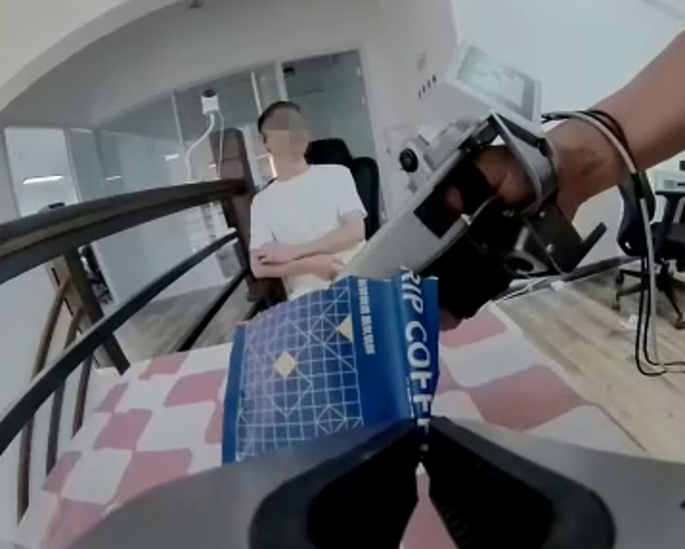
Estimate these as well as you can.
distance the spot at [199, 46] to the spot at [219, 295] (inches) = 127
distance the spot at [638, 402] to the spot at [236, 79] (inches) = 171
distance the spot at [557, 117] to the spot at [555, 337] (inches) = 57
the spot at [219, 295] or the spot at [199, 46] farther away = spot at [199, 46]
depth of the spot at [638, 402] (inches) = 27
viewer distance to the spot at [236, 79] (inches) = 119
